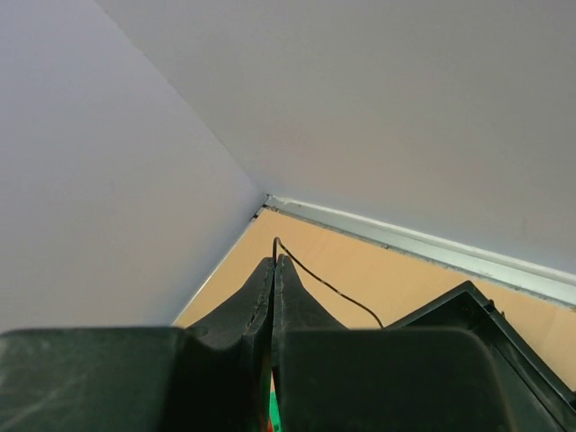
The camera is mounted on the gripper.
- How far is the spot at (333, 200) from where the picture was taken, in cm?
- approx. 60.0 cm
- How far is the spot at (267, 84) from where the picture was taken, in cm?
- approx. 43.1 cm
- the spot at (22, 290) vs the spot at (319, 92), which is further away
- the spot at (22, 290)
- From this vantage point, how far off is the spot at (536, 342), in cm?
- approx. 35.4 cm
- How far into the scene is the spot at (161, 139), counting from the camera, in cm?
- approx. 61.4 cm
- So how far away from us is the spot at (220, 208) in this picture, in cm?
- approx. 72.3 cm
